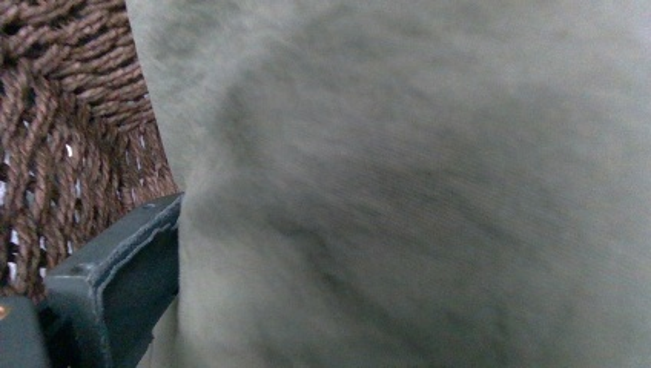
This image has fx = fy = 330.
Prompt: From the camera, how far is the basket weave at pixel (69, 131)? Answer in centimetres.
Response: 14.3

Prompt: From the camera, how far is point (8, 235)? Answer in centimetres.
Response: 9.9

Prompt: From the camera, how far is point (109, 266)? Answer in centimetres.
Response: 5.9

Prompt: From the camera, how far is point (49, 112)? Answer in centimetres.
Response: 13.1

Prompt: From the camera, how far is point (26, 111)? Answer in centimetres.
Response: 12.4

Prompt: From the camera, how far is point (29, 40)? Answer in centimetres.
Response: 12.6

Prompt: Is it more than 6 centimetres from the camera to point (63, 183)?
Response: Yes.

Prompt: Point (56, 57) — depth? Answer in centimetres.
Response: 13.5

